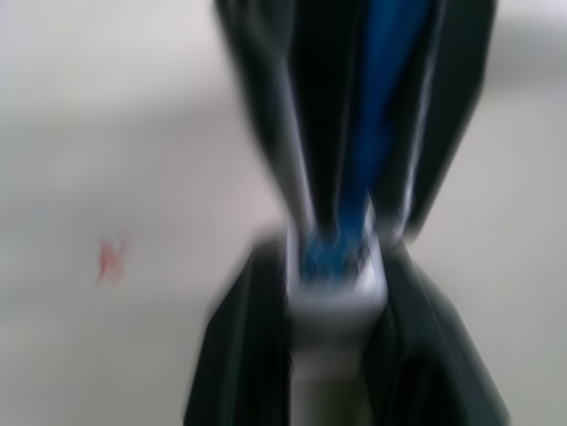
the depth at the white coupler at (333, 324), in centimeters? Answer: 7.0cm.
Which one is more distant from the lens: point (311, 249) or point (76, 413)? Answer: Point (76, 413).
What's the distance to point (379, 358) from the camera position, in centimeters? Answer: 6.7cm.
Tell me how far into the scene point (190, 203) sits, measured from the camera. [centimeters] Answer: 12.6cm.
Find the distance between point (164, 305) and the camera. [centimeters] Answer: 10.5cm.
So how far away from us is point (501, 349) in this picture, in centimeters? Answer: 9.2cm.
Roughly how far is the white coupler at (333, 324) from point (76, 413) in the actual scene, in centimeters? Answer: 7.1cm.
